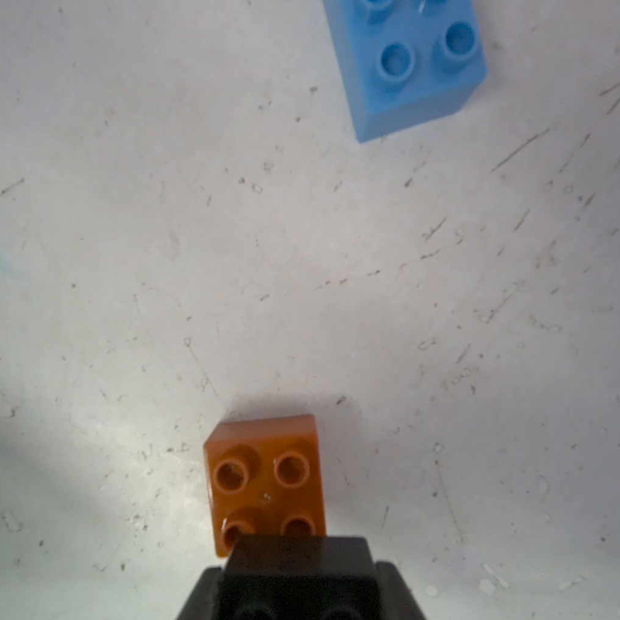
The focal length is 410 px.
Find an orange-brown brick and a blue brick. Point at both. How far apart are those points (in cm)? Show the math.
Orange-brown brick: pixel (263, 468), depth ≈ 10.7 cm
Blue brick: pixel (409, 49), depth ≈ 10.2 cm
Offset across the image ≈ 10.5 cm
Depth offset = 10.7 − 10.2 = 0.5 cm
Total distance = √(offset across the image² + depth offset²) = √(10.5² + 0.5²) = 10.5 cm
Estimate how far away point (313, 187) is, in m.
0.127
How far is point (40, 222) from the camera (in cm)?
12.7
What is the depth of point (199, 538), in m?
0.137
